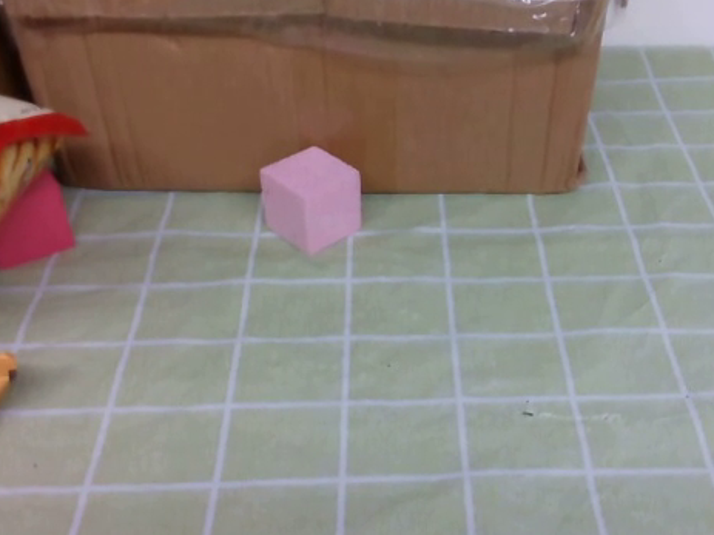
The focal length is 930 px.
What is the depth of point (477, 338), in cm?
43.1
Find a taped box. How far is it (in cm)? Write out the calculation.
Position in the image: (313, 87)
Edge pixels: (19, 54), (599, 54)
Apparent size = 599 − 19 = 580 px
Real size ≈ 27.9 cm
Distance = focal length × real size / apparent size = 930 × 27.9 / 580 = 44.7 cm
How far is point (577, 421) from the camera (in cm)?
39.3
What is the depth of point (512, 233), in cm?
49.2
